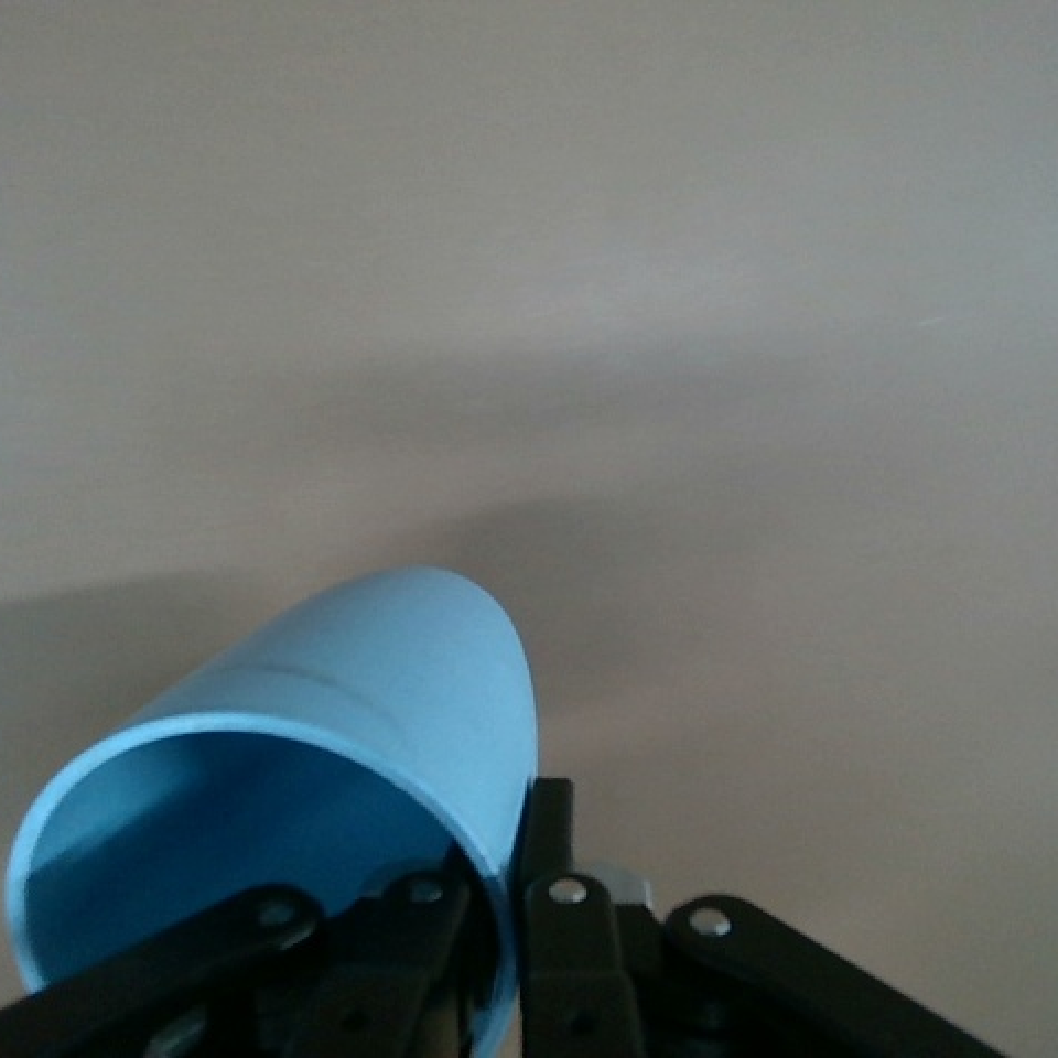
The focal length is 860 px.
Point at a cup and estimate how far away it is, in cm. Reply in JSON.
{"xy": [303, 818], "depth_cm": 19.0}
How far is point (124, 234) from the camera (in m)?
0.257
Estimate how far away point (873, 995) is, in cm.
9.9
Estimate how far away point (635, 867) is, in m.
0.372
